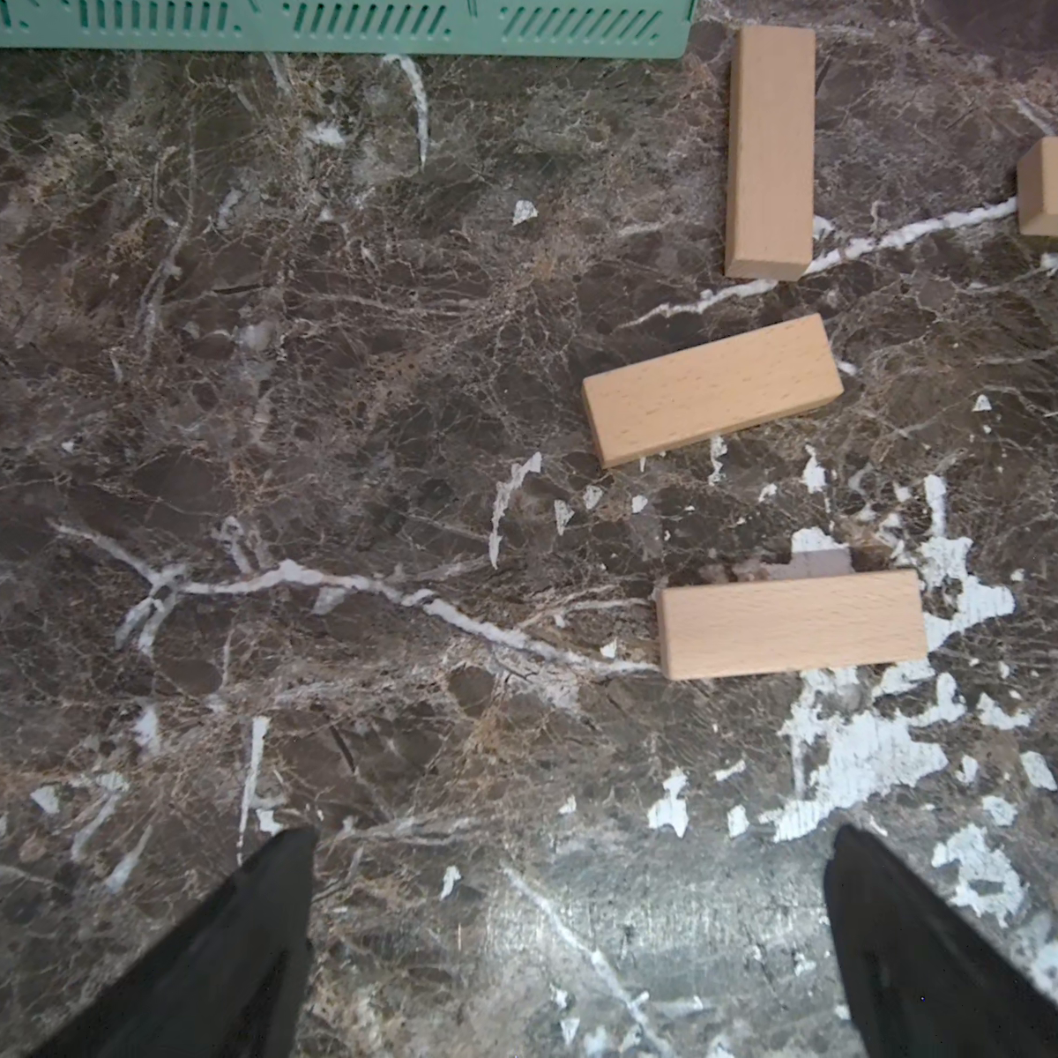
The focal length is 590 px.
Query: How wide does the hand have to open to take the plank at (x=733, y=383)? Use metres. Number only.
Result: 0.031
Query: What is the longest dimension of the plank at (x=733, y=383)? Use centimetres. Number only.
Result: 9.0
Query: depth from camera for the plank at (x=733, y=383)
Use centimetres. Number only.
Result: 21.2
